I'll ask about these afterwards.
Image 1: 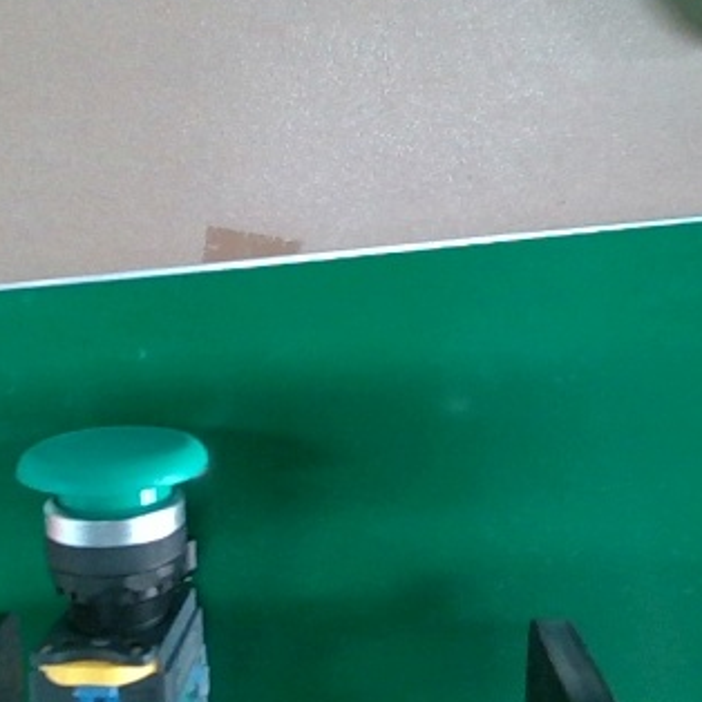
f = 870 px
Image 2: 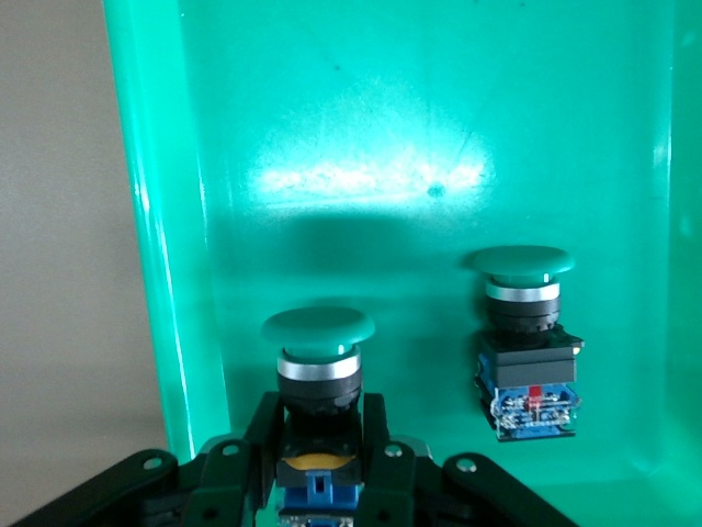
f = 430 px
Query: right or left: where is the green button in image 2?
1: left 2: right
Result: 2
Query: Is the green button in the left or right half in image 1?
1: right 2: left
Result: 2
